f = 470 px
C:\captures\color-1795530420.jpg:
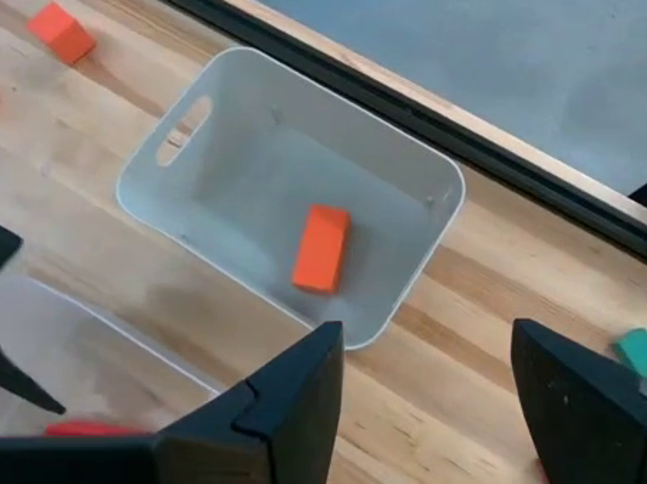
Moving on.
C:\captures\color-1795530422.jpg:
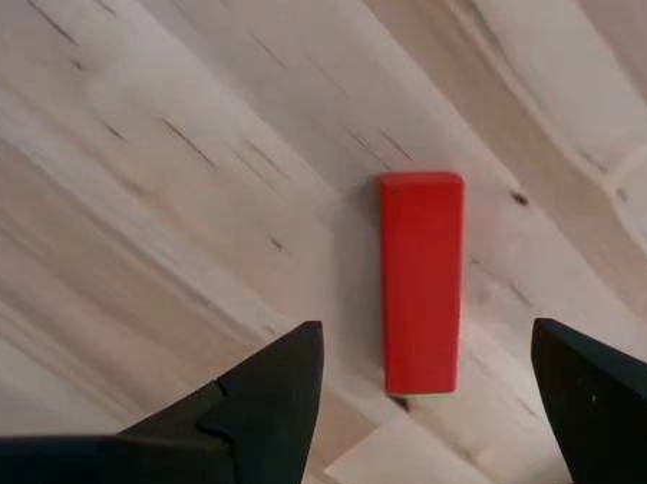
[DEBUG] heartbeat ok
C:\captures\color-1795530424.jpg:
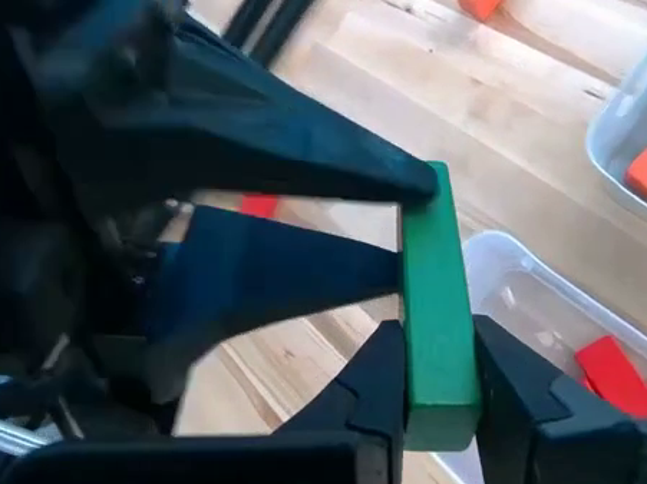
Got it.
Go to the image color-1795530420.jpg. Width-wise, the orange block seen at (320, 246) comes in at 3.2 cm.
